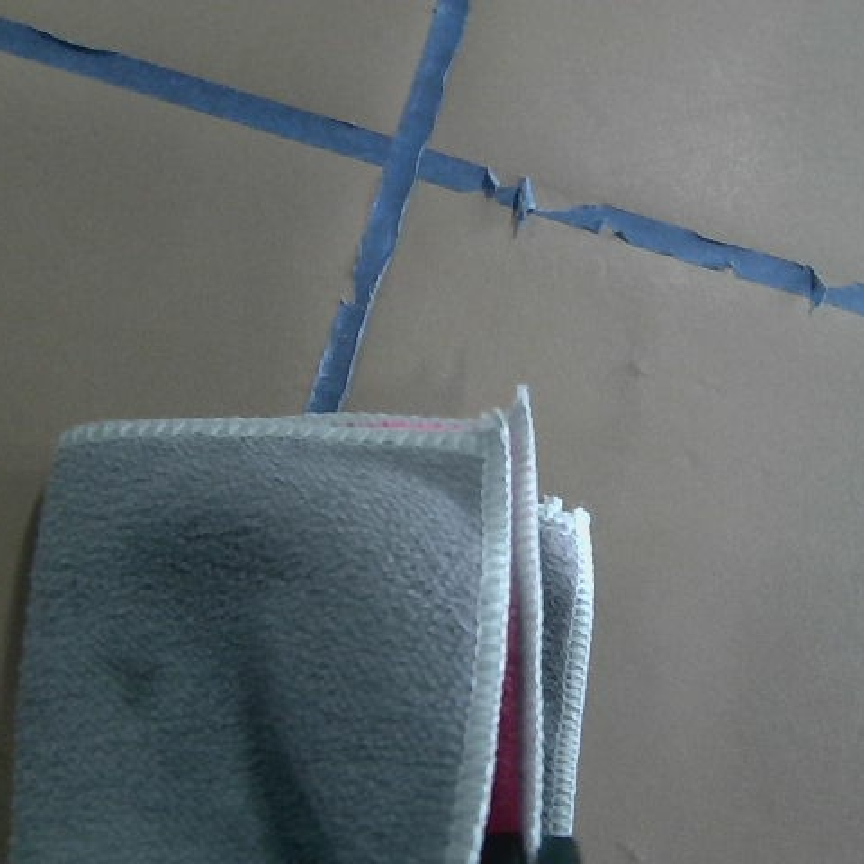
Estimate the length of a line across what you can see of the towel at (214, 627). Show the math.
True span ~ 12.2 cm
Edge pixels: (26, 627), (558, 627)
Span in pixels = 558 - 26 = 532 px
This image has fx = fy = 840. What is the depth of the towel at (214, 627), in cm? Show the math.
Depth = focal length * true span / span in pixels = 840 * 12.2 / 532 = 19.3 cm
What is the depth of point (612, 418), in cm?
23.6
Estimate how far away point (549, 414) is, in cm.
23.4
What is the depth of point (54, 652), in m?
0.188
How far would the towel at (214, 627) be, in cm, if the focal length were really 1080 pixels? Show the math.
Depth = focal length * true span / span in pixels = 1080 * 12.2 / 532 = 24.8 cm
